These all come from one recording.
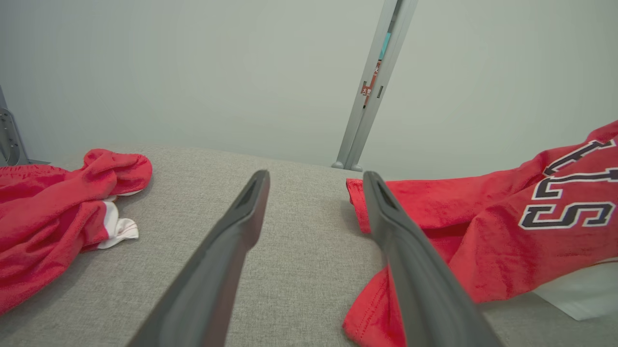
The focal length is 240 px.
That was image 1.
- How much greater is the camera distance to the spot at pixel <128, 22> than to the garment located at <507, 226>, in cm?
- Roughly 32.6 centimeters.
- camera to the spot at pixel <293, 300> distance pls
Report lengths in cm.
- That's 20.3 centimeters.
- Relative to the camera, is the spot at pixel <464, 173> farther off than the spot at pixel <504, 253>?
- Yes.
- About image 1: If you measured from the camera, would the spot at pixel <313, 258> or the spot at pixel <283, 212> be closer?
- Pretty sure it's the spot at pixel <313, 258>.
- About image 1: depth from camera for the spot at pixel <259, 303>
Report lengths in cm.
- I'd say 19.5 centimeters.
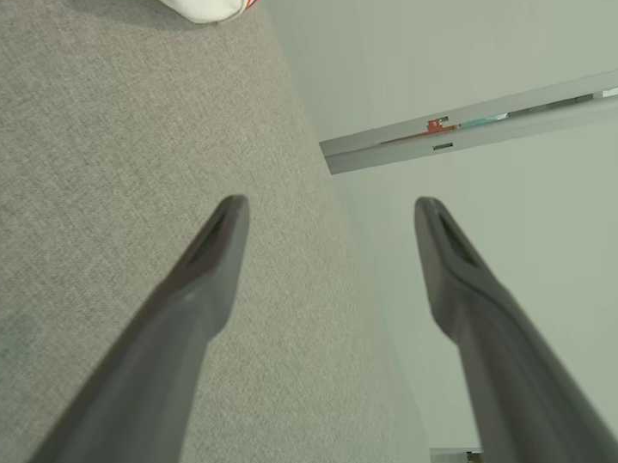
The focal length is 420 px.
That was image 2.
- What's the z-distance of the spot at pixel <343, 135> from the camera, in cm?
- Somewhere near 77.6 centimeters.
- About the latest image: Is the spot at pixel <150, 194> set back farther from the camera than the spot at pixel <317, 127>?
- No.
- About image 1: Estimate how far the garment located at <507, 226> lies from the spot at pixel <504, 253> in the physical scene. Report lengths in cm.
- About 2.6 centimeters apart.
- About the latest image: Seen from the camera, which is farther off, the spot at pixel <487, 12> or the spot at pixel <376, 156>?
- The spot at pixel <376, 156> is more distant.
